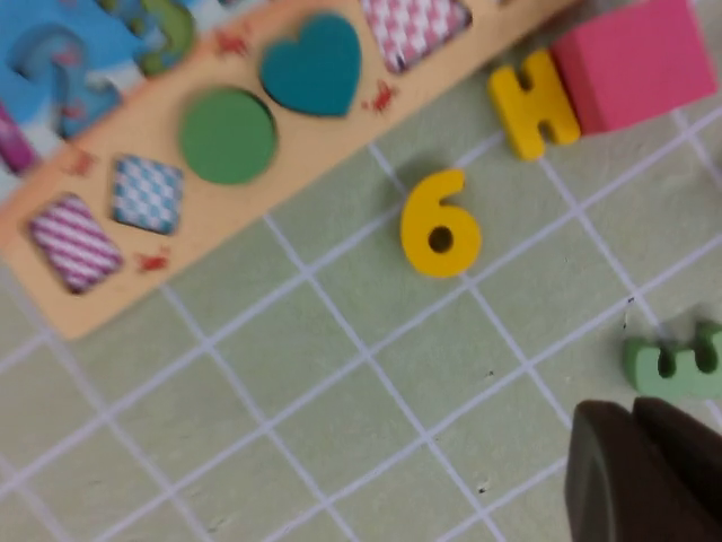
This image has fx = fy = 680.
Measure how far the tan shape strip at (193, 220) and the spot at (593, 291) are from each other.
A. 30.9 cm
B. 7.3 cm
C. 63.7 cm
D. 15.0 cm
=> D
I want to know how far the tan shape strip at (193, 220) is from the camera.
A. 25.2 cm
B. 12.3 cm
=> A
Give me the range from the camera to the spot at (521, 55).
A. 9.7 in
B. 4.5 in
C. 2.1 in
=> A
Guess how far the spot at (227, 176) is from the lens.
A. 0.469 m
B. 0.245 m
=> B
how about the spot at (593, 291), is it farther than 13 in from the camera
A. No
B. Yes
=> A
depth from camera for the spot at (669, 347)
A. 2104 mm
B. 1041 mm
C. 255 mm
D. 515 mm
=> C
